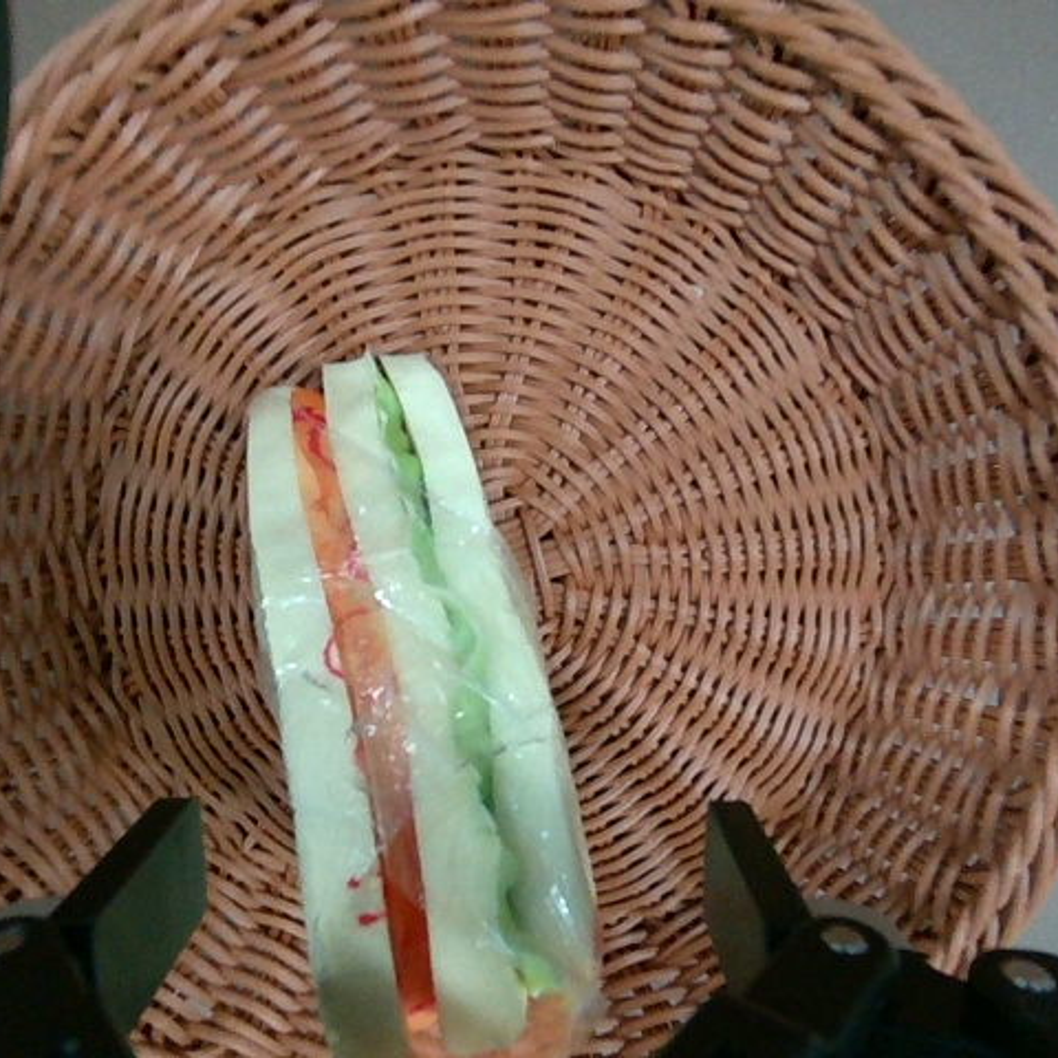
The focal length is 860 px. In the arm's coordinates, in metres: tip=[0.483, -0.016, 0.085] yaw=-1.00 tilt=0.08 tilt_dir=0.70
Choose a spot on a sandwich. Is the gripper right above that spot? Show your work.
Sandwich: pixel (437, 825)
Spot straight below the gripper: (460, 814)
Gap right in the image ≈ -0.002 m
Gap up in the image ≈ 0.007 m
Image right, in the arm's axes = (cos(yaw), sin(yaw)) = (cos(-1.00), sin(-1.00)) = (0.540, -0.841)
Image up, in the arm's axes = (-sin(yaw), cos(yaw)) = (0.841, 0.540)
Move = gap right × image right + gap up × image up = -0.002 × (0.540, -0.841) + 0.007 × (0.841, 0.540) = (0.005, 0.005) m
Target = tip + move = (0.483, -0.016) + (0.005, 0.005) = (0.488, -0.011) m
Distance to move = √(0.005² + 0.005²) = 0.007 m
Lined up (within 0.02 m)? 0.007 < 0.02, so yes
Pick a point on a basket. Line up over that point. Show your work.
Basket: pixel (761, 325)
Spot straight below the gripper: (460, 814)
Gap right in the image ≈ 0.075 m
Gap up in the image ≈ 0.102 m
Image right, in the arm's axes = (cos(yaw), sin(yaw)) = (cos(-1.00), sin(-1.00)) = (0.540, -0.841)
Image up, in the arm's axes = (-sin(yaw), cos(yaw)) = (0.841, 0.540)
Move = gap right × image right + gap up × image up = 0.075 × (0.540, -0.841) + 0.102 × (0.841, 0.540) = (0.126, -0.008) m
Target = tip + move = (0.483, -0.016) + (0.126, -0.008) = (0.609, -0.024) m
Distance to move = √(0.126² + (-0.008)²) = 0.126 m
Lined up before the move (within 0.02 m)? 0.126 ≥ 0.02, so no
